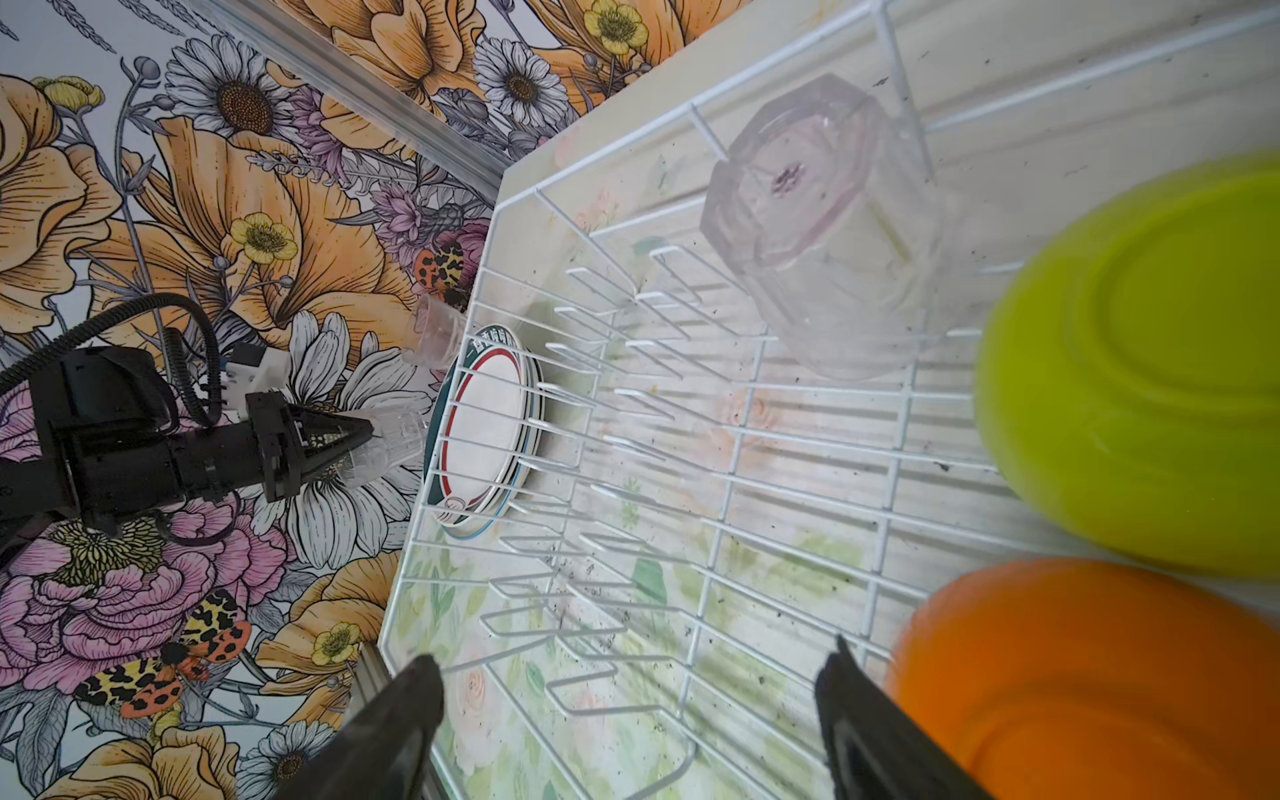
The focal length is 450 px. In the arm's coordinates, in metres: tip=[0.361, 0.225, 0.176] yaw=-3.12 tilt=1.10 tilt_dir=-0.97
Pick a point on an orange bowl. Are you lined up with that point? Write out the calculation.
Orange bowl: at (1080, 678)
Where the gripper would land if it went straight down: (870, 644)
Gap right in the image ≈ 0.066 m
Gap up in the image ≈ -0.002 m
Image right, in the arm's axes = (cos(yaw), sin(yaw)) = (cos(-3.12), sin(-3.12)) = (-1.000, -0.022)
Image up, in the arm's axes = (-sin(yaw), cos(yaw)) = (0.022, -1.000)
Move = gap right × image right + gap up × image up = 0.066 × (-1.000, -0.022) + (-0.002) × (0.022, -1.000) = (-0.066, 0.001) m
Target = tip + move = (0.361, 0.225) + (-0.066, 0.001) = (0.295, 0.226) m
Length of the move = √((-0.066)² + 0.001²) = 0.066 m
Lined up (within 0.02 m)? 0.066 ≥ 0.02, so no
